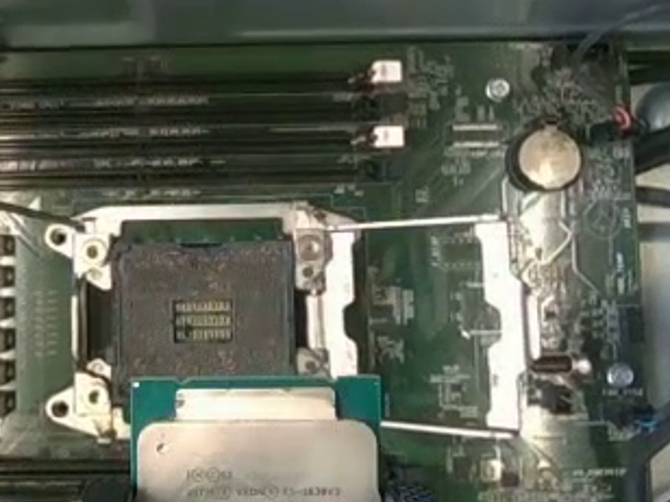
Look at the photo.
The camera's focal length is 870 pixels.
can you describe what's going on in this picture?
it's a close view of a green computer motherboard with an open processor socket. a processor with a silvery top is in view at the bottom, partly overlapping the socket area. there are long dark memory slots above the socket and a round coin battery off to the right.
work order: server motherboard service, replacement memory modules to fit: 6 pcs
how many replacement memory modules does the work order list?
6 pcs
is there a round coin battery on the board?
yes, there's a round, silvery one on the right side of the board.
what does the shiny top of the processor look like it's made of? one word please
metal
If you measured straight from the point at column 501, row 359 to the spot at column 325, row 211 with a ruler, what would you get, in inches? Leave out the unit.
2.9
